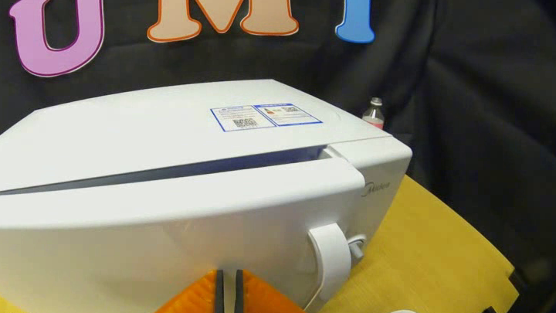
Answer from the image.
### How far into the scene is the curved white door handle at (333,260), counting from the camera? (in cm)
Approximately 13.8 cm.

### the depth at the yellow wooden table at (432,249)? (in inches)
Approximately 14.5 in.

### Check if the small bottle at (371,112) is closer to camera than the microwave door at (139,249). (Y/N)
N.

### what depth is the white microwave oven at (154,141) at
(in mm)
Approximately 152 mm.

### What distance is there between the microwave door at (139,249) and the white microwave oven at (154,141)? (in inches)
Approximately 3.3 in.

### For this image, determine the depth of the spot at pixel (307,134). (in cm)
Approximately 18.3 cm.

